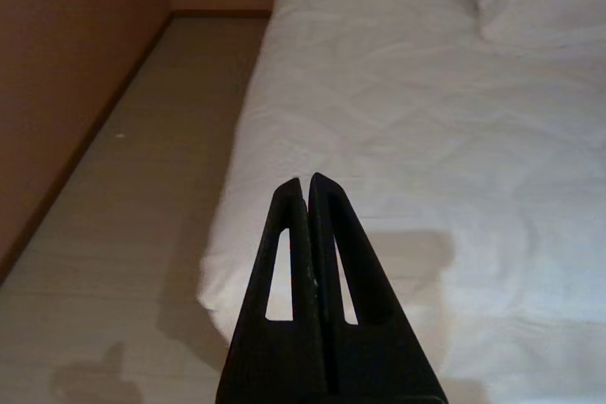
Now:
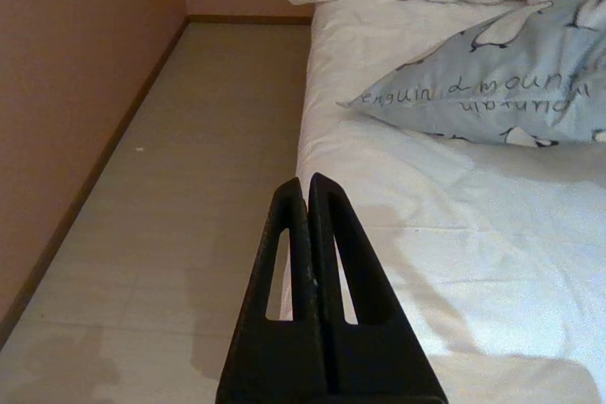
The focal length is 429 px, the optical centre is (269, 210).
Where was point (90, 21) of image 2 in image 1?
[69, 14]
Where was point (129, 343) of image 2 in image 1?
[101, 310]
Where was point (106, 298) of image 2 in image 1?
[81, 271]
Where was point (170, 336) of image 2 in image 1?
[139, 304]
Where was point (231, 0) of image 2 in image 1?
out of view
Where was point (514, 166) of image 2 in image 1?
[420, 127]
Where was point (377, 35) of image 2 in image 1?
[323, 19]
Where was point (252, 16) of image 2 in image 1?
[234, 11]
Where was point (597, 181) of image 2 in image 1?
[491, 138]
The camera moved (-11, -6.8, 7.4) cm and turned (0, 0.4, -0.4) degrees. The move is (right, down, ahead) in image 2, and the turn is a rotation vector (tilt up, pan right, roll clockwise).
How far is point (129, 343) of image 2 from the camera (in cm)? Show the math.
Same point in image 1: (101, 310)
Lens distortion: small
Corrected for the turn = (101, 310) rotated by (0, -0.4, 0.4) degrees = (97, 309)
Shift in y = 309 - 343 = -34 px
Pixels from centre = 309 - 210 = 99 px
Depth = (focal length * move down - pixels from centre * move ahead) / shift = (429 * (-6.8) - 99 * 7.4) / (-34) = (-2917.2 - 732.6) / (-34) = -3649.8 / (-34) = 107.3 cm
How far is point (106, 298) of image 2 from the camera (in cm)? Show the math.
Same point in image 1: (81, 271)
Lens distortion: small
Corrected for the turn = (81, 271) rotated by (0, -0.4, 0.4) degrees = (77, 270)
Shift in x = 77 - 106 = -29 px
Pixels from centre = 77 - 269 = -192 px
Depth = (focal length * move right - pixels from centre * move ahead) / shift = (429 * (-11) - (-192) * 7.4) / (-29) = (-4719 - (-1420.8)) / (-29) = -3298.2 / (-29) = 113.7 cm
